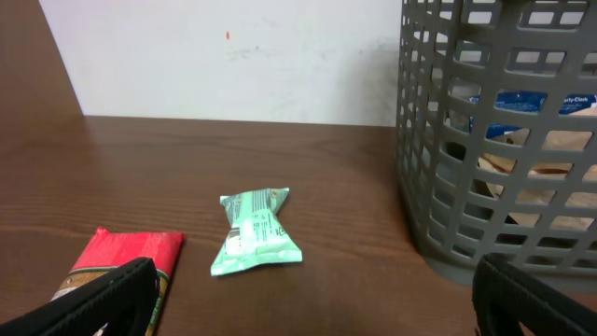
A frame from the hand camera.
* **finger alignment to the dark grey basket @ [488, 47]:** 11.5 cm right, 5.8 cm up
* **the mint-green packet @ [257, 244] lateral side relative to the gripper:** left
* **end effector lateral offset to the red packet @ [113, 248]:** 18.5 cm left
* **gripper advance to level with the mint-green packet @ [257, 244]:** 16.4 cm
* **gripper advance to level with the red packet @ [113, 248]:** 16.1 cm
* **fingertip advance needed to reach the dark grey basket @ [488, 47]:** 12.5 cm
